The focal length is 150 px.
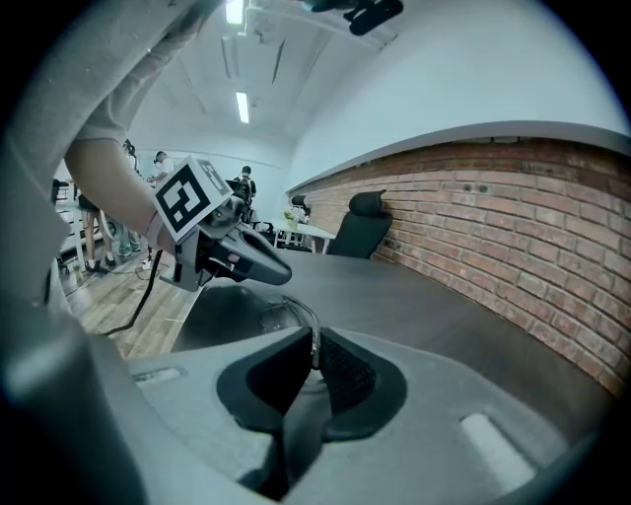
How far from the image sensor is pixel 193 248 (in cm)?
14.1

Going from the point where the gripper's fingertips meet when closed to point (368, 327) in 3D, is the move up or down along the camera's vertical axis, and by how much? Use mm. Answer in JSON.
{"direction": "down", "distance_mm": 65}

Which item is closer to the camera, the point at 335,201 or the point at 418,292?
the point at 418,292

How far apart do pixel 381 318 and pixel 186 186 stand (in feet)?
1.114

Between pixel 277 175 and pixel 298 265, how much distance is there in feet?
14.709

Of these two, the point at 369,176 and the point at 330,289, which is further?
the point at 369,176

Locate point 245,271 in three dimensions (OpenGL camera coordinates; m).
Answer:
(-0.091, -0.024, -0.181)

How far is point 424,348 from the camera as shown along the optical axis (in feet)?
0.572

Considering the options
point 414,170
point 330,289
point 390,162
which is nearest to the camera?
point 330,289

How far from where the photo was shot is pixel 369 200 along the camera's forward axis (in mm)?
880

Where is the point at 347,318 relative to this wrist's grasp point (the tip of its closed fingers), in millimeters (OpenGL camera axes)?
(59, -53, -122)

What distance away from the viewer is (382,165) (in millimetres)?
975

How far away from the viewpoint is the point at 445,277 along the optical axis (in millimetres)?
536

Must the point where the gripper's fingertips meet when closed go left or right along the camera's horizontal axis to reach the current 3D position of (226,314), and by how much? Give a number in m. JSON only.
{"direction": "left", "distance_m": 0.113}

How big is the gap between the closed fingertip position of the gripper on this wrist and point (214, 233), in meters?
0.137

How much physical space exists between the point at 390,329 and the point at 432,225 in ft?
2.172

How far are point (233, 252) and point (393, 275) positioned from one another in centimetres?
53.5

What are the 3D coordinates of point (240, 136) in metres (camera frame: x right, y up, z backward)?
(-2.173, 3.352, -3.384)

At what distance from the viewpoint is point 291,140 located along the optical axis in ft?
12.669

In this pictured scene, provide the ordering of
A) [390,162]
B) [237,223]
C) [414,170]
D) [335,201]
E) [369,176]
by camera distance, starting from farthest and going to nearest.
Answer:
[335,201], [369,176], [390,162], [414,170], [237,223]

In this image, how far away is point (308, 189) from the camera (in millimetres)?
2647

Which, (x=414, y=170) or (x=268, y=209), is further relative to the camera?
(x=268, y=209)

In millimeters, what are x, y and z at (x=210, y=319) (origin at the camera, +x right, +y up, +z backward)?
(-132, -84, -156)

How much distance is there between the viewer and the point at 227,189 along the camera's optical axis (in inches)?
7.17

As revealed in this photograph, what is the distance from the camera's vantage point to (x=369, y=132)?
91.5 cm

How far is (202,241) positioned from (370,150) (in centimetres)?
115.6

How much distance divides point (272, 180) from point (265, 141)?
1224 millimetres
